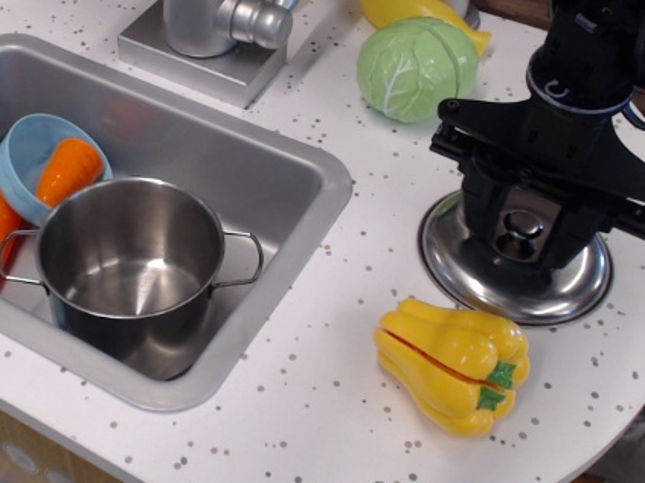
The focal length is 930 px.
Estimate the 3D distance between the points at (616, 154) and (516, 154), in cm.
4.2
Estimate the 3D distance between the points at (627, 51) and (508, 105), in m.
0.08
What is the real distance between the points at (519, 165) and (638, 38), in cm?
10.8
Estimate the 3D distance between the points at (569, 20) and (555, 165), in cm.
7.4
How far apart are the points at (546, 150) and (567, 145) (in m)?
0.01
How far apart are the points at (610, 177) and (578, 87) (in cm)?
5.7
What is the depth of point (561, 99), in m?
0.35
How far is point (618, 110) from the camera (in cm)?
35.2
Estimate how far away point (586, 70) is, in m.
0.34
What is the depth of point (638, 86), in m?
0.34
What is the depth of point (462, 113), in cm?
41.1
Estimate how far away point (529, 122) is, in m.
0.38
